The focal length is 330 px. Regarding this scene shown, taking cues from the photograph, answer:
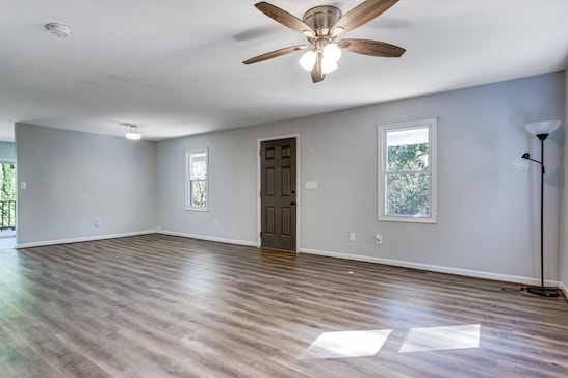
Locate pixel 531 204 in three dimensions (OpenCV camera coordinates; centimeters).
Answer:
(288, 18, 401)

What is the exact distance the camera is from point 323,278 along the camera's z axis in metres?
4.21

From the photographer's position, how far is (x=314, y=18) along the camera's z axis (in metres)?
2.40

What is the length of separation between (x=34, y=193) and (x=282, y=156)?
4957 millimetres

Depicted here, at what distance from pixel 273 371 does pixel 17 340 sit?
1.98 metres

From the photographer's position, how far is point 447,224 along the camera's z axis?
452 centimetres

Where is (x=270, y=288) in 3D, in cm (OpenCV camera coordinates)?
(-16, 115, 379)

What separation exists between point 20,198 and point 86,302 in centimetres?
424

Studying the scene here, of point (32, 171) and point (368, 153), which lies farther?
point (32, 171)

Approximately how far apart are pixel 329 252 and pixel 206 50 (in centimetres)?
379

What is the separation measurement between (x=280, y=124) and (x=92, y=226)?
4844mm

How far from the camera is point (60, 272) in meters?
4.32

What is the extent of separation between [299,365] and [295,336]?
40cm

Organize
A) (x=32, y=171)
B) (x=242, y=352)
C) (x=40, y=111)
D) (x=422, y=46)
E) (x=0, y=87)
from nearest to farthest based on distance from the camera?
(x=242, y=352) → (x=422, y=46) → (x=0, y=87) → (x=40, y=111) → (x=32, y=171)

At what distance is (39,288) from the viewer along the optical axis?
3.62 meters

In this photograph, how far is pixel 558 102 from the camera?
3.89 metres

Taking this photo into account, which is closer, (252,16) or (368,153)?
(252,16)

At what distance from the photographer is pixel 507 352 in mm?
2399

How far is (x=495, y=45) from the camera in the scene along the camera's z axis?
3119 mm

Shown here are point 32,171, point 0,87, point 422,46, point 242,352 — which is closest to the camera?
point 242,352

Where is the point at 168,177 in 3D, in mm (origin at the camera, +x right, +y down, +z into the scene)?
(-2978, -306, 8212)

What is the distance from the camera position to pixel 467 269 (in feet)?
14.4

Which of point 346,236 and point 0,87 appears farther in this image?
point 346,236
